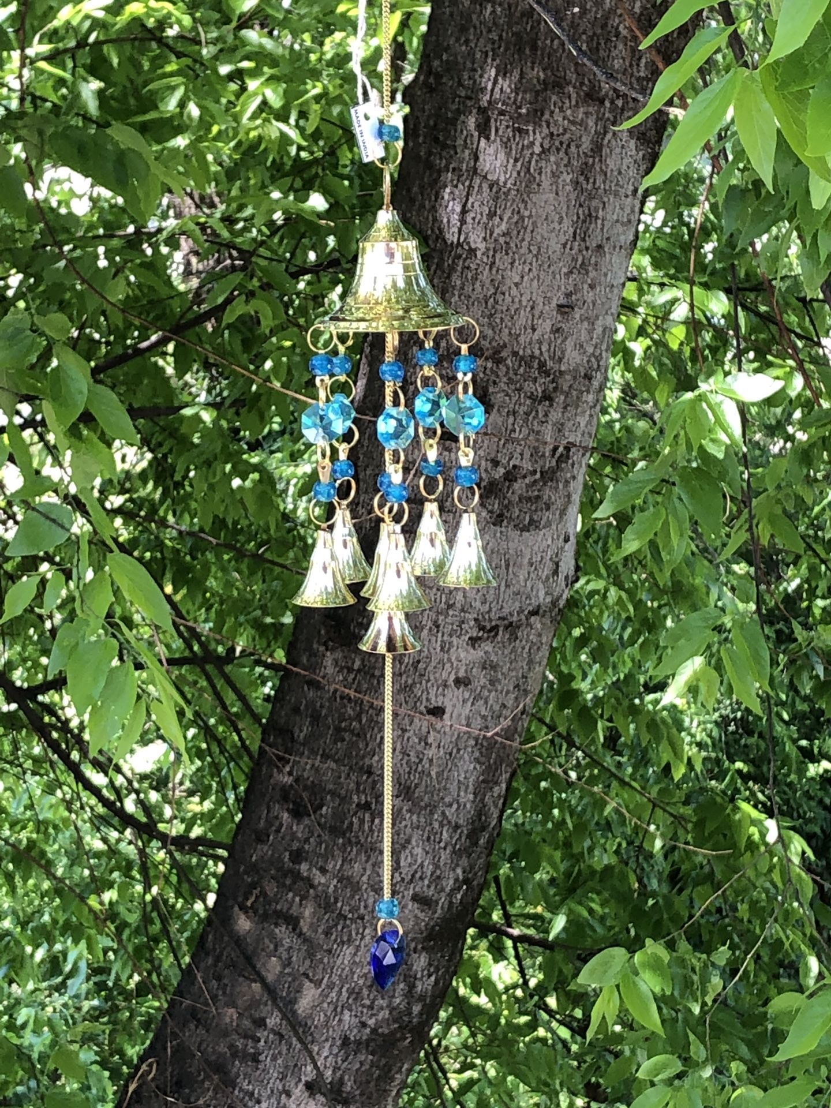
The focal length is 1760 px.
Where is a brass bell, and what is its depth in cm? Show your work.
Pixel: (390, 285)
Endpoints: (379, 212), (399, 330)
Size in the image = sqrt((399 - 379)^2 + (330 - 212)^2) = 120 px
Actual size ≈ 6.3 cm
Depth = focal length * actual size / size in the image = 1760 * 6.3 / 120 = 92.4 cm
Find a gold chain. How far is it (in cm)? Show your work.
Pixel: (388, 775)
Endpoints: (386, 898), (388, 654)
Size in the image = sqrt((388 - 386)^2 + (898 - 654)^2) = 244 px
Actual size ≈ 13.9 cm
Depth = focal length * actual size / size in the image = 1760 * 13.9 / 244 = 100.3 cm
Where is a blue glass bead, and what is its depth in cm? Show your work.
Pixel: (387, 956)
Endpoints: (380, 987), (395, 928)
Size in the image = sqrt((395 - 380)^2 + (987 - 928)^2) = 61 px
Actual size ≈ 3.6 cm
Depth = focal length * actual size / size in the image = 1760 * 3.6 / 61 = 103.9 cm
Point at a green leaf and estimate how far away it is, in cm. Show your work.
Pixel: (756, 124)
Endpoints: (745, 69), (769, 191)
Size in the image = sqrt((769 - 745)^2 + (191 - 69)^2) = 124 px
Actual size ≈ 4.7 cm
Depth = focal length * actual size / size in the image = 1760 * 4.7 / 124 = 66.7 cm
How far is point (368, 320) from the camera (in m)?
0.920
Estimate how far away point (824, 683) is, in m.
1.314
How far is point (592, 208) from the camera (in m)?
1.021
